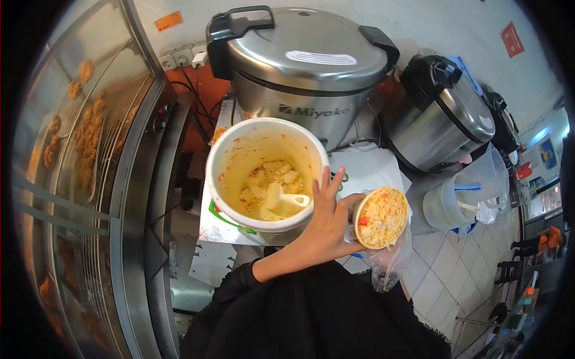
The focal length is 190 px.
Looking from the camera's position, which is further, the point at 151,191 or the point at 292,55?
the point at 151,191

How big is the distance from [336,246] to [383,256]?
0.081 meters

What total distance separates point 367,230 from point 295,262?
11.1cm

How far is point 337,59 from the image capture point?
262 millimetres

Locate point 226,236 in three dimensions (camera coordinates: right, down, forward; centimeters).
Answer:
(-19.4, 16.2, 49.0)

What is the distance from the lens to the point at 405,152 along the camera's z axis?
0.551 meters

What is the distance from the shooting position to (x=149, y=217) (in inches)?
17.98

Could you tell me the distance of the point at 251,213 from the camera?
0.491m

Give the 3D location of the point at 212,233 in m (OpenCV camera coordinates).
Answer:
(-0.239, 0.155, 0.486)

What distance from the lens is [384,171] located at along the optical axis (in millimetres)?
591

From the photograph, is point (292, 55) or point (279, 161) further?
point (279, 161)

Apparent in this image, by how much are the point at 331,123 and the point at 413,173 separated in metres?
0.408

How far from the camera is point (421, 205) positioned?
0.561 meters

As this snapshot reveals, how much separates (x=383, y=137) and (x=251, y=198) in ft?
1.697

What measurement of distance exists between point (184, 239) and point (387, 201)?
4.132 ft

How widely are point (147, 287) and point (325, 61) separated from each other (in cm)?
78.2

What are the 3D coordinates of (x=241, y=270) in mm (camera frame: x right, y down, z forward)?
(-95, 164, 299)

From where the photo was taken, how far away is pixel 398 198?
0.233 meters

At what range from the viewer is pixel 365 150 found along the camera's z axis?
0.608 m

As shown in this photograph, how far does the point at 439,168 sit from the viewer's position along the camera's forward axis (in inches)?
19.59
